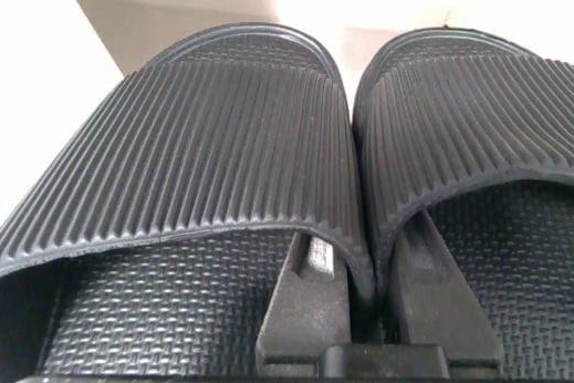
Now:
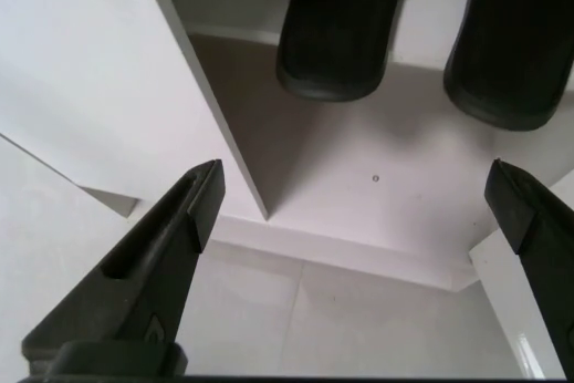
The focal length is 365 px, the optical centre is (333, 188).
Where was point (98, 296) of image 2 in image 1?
on the gripper
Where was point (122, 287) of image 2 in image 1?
on the gripper
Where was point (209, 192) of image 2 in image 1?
on the gripper
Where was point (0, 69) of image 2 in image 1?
out of view
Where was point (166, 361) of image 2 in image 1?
on the gripper
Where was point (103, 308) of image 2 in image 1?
on the gripper
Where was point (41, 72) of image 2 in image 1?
out of view
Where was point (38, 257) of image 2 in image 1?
out of view
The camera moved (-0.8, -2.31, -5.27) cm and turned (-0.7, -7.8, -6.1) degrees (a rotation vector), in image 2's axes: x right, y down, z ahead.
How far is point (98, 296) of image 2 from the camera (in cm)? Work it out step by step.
Match in image 1: it moves with the camera, so can't triangulate
Depth ≈ 7.5 cm
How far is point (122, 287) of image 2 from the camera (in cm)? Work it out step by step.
Match in image 1: it moves with the camera, so can't triangulate
Depth ≈ 7.7 cm
